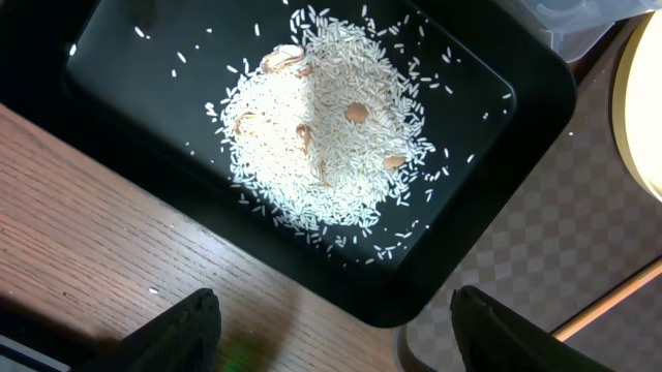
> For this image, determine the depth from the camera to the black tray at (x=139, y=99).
around 205 millimeters
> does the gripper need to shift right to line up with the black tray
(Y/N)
N
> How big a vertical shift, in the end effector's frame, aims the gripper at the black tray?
up: 30 millimeters
